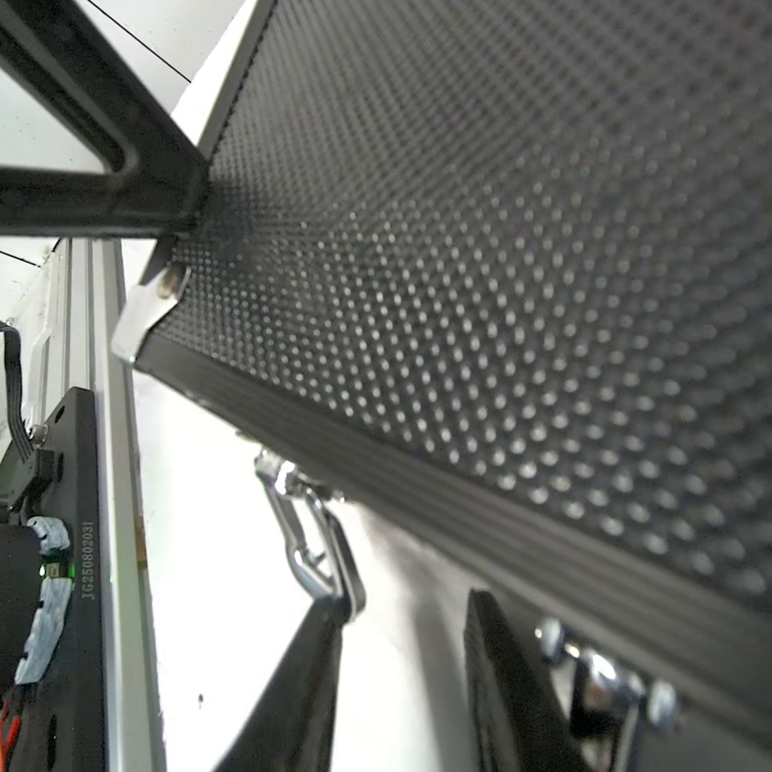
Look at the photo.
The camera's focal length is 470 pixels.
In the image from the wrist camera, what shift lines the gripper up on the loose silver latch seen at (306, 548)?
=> Shift it 2.5 centimetres left and 0.2 centimetres up.
